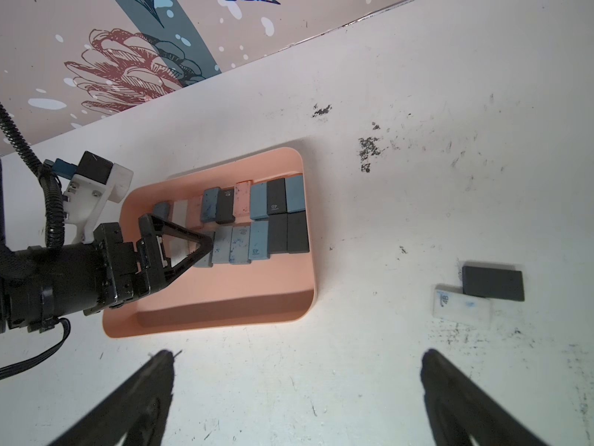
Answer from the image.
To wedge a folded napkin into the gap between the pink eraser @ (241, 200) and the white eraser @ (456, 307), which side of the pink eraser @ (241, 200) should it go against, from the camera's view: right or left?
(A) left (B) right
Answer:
B
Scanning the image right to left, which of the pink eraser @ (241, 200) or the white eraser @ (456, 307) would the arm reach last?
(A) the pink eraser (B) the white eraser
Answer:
A
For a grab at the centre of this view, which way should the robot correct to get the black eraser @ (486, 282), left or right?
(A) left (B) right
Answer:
B
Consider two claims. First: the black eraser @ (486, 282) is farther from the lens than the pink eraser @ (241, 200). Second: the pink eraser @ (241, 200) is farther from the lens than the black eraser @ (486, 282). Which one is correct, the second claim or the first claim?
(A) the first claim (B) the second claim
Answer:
B
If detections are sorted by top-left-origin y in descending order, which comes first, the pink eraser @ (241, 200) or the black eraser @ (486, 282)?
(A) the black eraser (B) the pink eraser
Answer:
A
